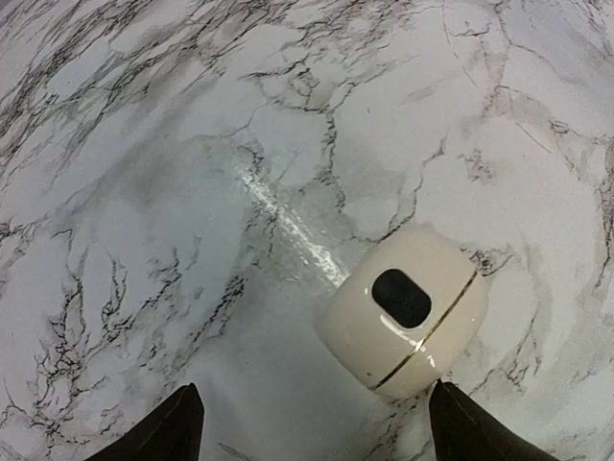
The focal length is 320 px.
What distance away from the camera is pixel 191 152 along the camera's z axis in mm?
133

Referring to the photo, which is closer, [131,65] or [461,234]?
[461,234]

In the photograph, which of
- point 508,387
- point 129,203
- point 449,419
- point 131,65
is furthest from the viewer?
point 131,65

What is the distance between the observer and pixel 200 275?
121 millimetres

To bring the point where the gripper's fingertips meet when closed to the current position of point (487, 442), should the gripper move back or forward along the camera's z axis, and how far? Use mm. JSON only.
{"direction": "back", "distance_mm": 36}

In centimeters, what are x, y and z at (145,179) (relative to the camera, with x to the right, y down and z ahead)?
(-7.6, -2.6, 13.2)

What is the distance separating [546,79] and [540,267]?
10.8 cm

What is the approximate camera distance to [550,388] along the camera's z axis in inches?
3.93

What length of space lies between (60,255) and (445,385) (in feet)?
0.57

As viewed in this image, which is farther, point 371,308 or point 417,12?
point 417,12

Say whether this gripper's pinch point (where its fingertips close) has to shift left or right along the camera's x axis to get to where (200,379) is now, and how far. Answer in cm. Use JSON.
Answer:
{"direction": "left", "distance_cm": 4.4}

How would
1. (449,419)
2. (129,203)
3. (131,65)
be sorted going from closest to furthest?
1. (449,419)
2. (129,203)
3. (131,65)

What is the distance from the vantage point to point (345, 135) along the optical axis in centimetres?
13.0

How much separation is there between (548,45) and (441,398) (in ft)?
0.67

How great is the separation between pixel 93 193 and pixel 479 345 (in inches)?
7.23

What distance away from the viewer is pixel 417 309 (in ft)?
0.29

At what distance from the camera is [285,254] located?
0.395 feet

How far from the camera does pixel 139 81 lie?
0.484 feet

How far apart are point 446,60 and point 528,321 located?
12.7 cm

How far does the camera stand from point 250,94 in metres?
0.14

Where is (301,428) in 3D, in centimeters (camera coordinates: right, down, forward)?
(-0.4, 7.0, 10.5)

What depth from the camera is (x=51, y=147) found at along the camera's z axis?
14.4 centimetres

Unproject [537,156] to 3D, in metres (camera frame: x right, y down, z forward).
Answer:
(0.105, -0.038, 0.123)

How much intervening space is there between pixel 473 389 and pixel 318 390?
0.06 metres

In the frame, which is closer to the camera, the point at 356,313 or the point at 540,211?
the point at 356,313

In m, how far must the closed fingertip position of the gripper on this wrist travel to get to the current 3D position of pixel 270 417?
0.03

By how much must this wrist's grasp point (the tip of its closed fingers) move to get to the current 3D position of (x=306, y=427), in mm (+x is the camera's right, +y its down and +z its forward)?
(-3, 17, 12)
